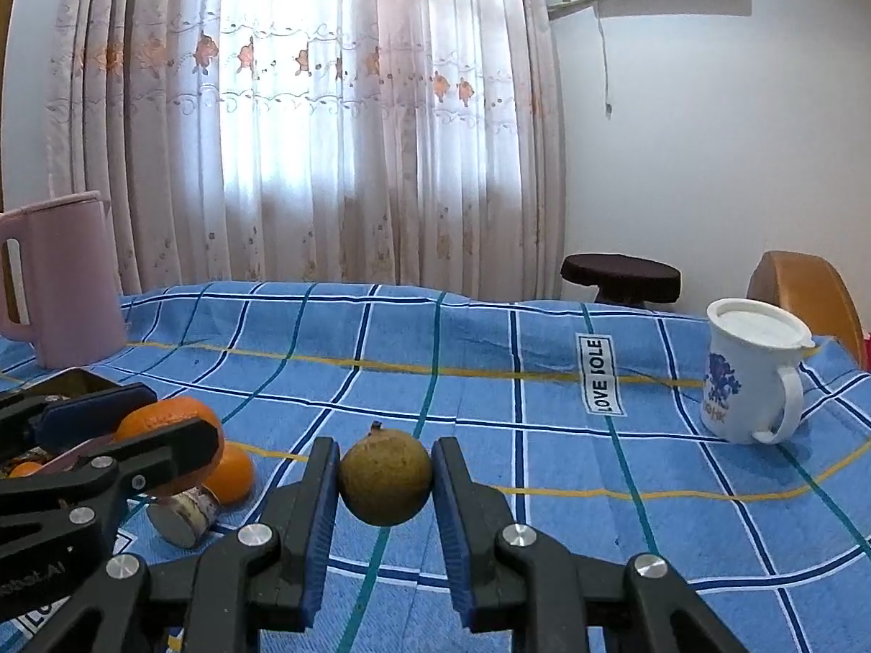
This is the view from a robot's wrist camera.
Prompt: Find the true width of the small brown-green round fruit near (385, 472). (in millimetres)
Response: 25 millimetres

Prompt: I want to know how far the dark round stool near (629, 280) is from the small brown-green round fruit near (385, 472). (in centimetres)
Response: 197.5 centimetres

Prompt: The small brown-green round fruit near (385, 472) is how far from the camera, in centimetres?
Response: 10.8 centimetres

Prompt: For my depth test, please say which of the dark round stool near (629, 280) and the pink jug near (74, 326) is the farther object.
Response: The dark round stool

